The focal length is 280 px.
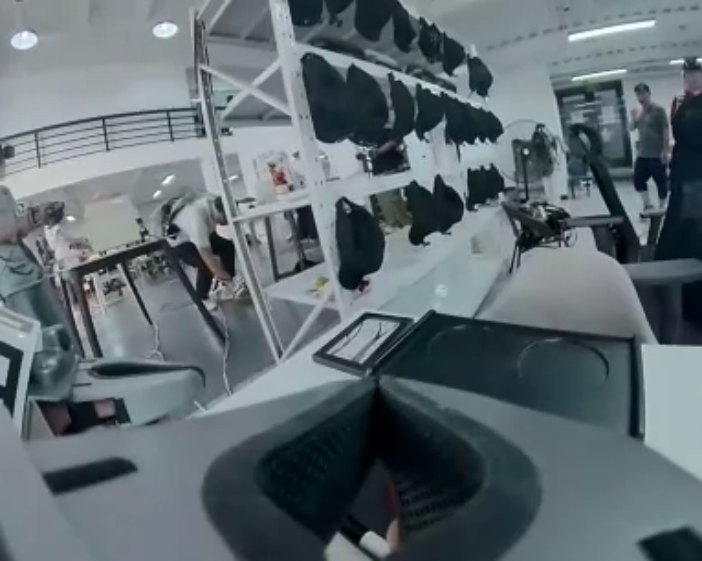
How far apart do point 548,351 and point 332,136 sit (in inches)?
28.10

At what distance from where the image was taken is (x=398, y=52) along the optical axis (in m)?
0.94

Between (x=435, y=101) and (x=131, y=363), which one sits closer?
(x=131, y=363)

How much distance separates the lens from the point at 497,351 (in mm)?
261

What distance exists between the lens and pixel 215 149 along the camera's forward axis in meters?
1.01

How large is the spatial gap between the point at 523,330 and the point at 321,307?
702 mm

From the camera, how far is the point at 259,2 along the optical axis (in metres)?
0.75

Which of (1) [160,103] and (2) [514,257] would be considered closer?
(2) [514,257]

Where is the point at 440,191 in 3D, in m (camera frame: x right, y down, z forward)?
(0.379, -0.374, 1.086)

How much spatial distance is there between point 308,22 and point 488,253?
231.1cm

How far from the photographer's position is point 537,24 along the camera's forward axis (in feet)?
7.39

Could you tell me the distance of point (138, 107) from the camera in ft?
14.74

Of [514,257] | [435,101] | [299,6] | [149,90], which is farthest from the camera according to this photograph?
[149,90]

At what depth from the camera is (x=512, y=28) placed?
2.41 metres

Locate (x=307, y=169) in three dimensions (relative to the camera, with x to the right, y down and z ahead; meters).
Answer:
(-0.119, -0.287, 0.683)

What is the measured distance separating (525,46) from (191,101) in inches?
270.64

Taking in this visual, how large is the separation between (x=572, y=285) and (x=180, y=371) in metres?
0.69

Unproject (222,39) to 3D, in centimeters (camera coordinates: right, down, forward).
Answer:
(-61.5, -106.3, 92.6)

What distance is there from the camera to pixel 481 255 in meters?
2.38

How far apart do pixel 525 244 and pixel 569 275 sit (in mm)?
1561

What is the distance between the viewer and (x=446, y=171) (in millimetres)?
1216

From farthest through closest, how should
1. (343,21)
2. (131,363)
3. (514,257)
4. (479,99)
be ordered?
(514,257) > (479,99) > (343,21) > (131,363)

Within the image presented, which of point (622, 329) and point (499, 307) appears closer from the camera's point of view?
point (622, 329)
